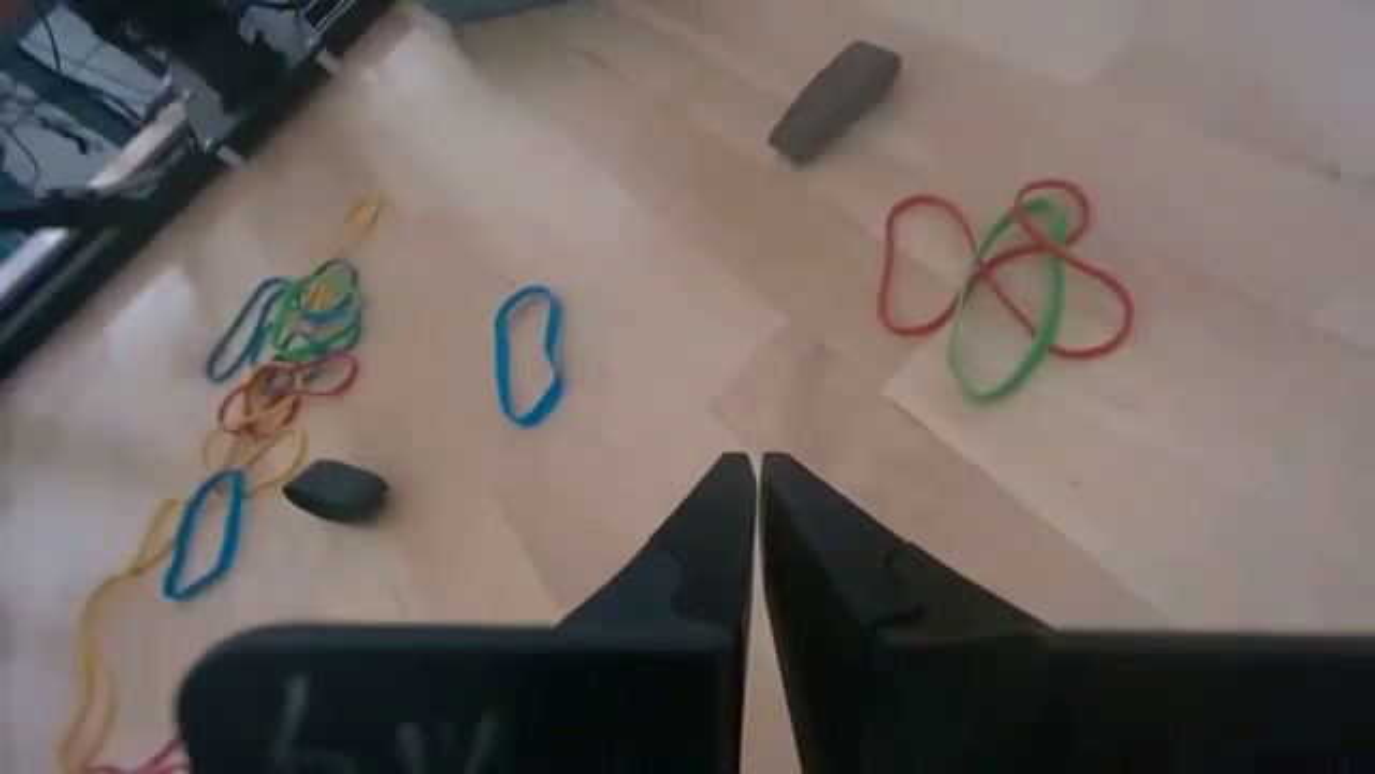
The physical length of the small dark block located at [851, 84] comes to roughly 2.3 in.
The width of the small dark block located at [851, 84] is 1.0 in.
Seen from the camera, the small dark block located at [851, 84] lies at a depth of 11.5 in.
